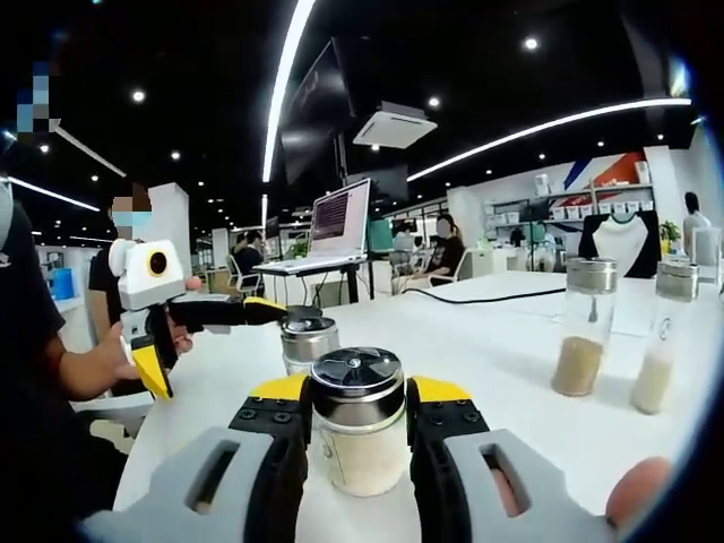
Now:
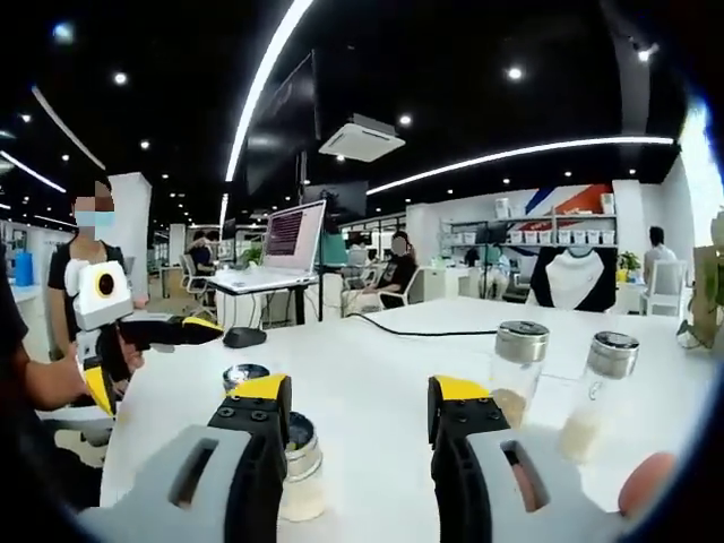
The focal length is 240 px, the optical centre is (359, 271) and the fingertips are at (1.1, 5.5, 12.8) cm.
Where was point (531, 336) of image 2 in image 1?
[601, 262]
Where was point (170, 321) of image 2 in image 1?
[228, 301]
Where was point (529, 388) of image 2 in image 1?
[604, 332]
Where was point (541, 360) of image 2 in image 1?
[613, 291]
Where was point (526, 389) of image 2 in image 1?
[600, 333]
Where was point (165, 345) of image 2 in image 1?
[221, 326]
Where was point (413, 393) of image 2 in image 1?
[476, 355]
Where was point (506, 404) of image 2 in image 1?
[578, 353]
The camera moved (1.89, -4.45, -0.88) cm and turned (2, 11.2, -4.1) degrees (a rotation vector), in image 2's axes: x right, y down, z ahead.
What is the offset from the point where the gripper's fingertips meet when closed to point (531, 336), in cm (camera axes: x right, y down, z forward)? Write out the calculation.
Match in image 1: (601, 262)
Lens distortion: too large to triangulate
Depth by eye ≈ 15.7 cm
Right of the camera ≈ 14.3 cm
Down from the camera ≈ 5.4 cm
From the fingertips = (right, down, depth) - fingertips = (14.3, 5.4, 15.7) - (1.1, 5.5, 12.8) = (13.2, -0.1, 2.9) cm
Would the fingertips close on that exact spot? no
